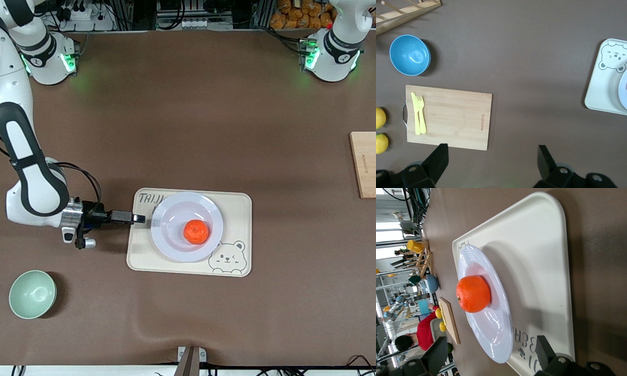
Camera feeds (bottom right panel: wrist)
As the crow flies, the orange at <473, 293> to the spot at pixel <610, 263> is 21.5 cm.
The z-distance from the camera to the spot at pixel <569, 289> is 15.0 cm.
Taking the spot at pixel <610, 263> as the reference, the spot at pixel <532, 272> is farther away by 7.4 cm.
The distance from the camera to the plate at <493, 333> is 31.9 cm.
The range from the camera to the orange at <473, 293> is 27.8 cm.
